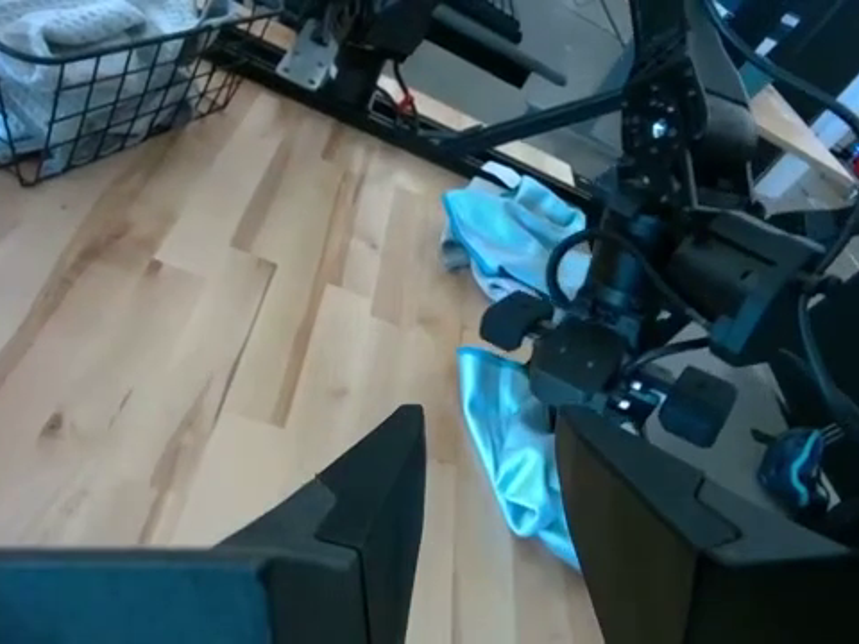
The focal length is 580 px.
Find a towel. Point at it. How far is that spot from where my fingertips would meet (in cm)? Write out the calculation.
Where the fingertips would meet: at (493, 429), depth ≈ 11.0 cm
Towel: at (507, 449), depth ≈ 42.9 cm
Forward = object depth - fingertip depth = 42.9 - 11.0 = 31.9 cm
Right of the fingertips ≈ 4.0 cm
Down from the fingertips ≈ 7.1 cm
Total distance = sqrt(forward^2 + right^2 + down^2) = sqrt(31.9^2 + 4.0^2 + 7.1^2) = 32.9 cm
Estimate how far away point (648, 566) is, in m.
0.070
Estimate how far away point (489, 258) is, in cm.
58.1
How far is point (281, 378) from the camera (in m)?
0.423
